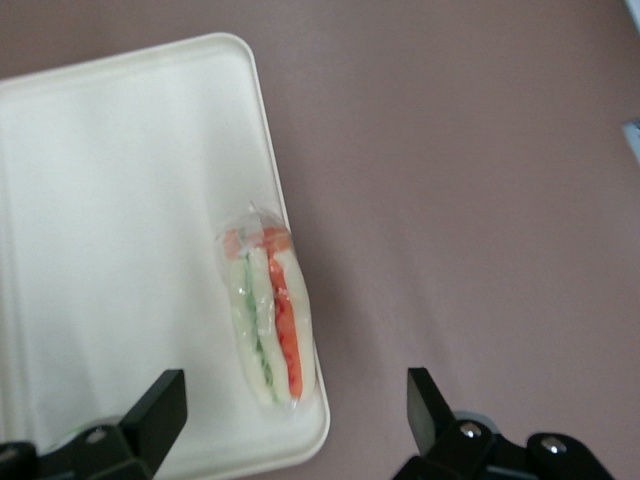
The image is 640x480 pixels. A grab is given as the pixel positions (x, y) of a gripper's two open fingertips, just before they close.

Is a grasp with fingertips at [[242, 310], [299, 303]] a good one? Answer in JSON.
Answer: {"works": false, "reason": "too_narrow"}

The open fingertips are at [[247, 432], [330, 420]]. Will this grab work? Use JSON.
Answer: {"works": false, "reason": "misses"}

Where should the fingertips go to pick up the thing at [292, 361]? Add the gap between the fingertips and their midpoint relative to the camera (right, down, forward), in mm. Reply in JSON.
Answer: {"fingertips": [[224, 311], [318, 303]], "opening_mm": 67, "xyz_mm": [-38, 48, 275]}

